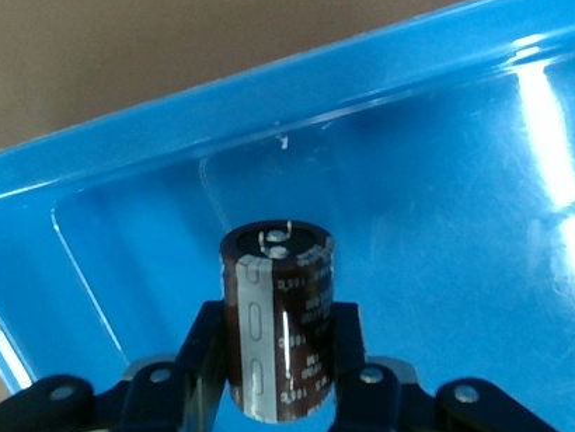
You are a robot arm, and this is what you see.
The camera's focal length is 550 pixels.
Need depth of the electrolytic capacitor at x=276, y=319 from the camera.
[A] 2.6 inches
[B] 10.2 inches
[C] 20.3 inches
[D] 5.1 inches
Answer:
D
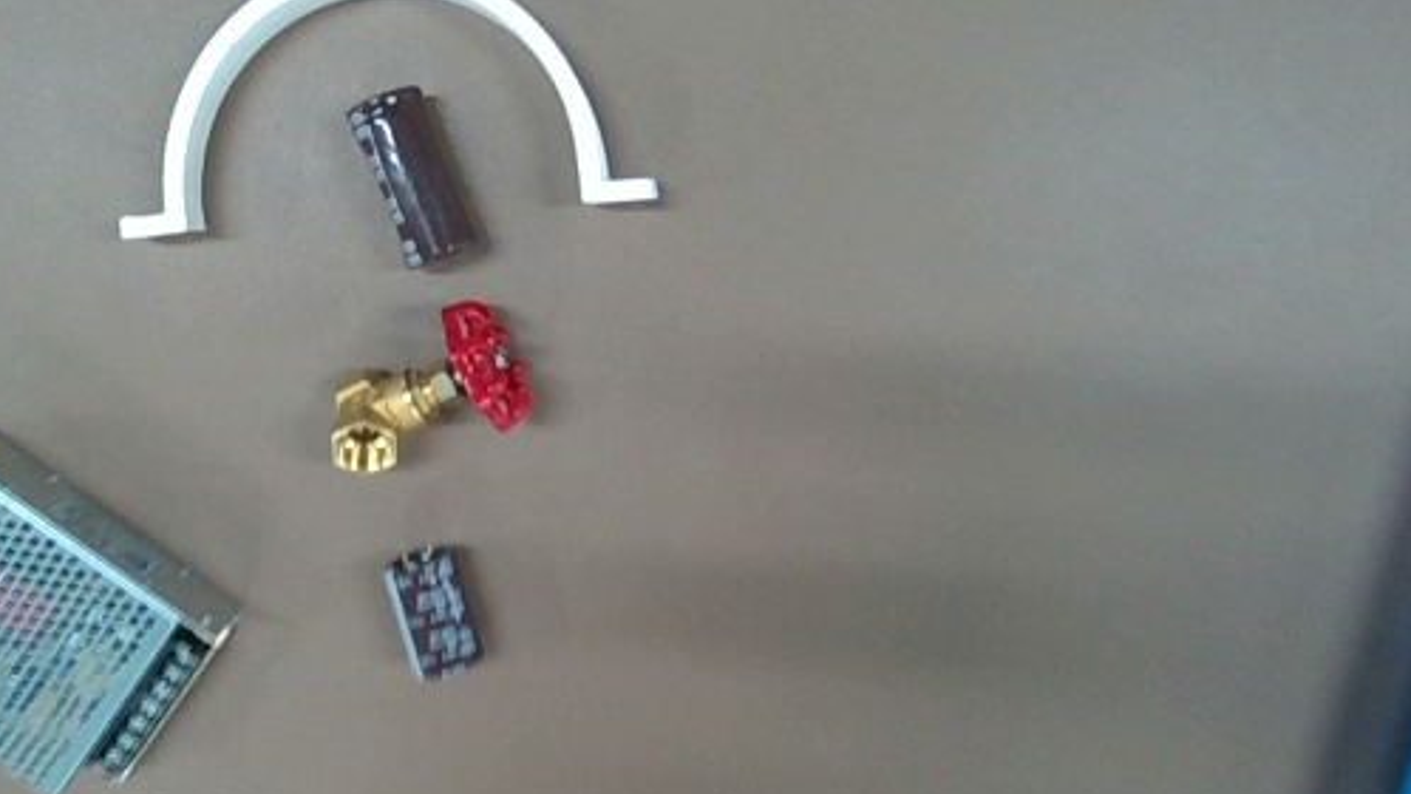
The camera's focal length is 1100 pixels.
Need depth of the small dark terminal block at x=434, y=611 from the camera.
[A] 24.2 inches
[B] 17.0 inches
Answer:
B
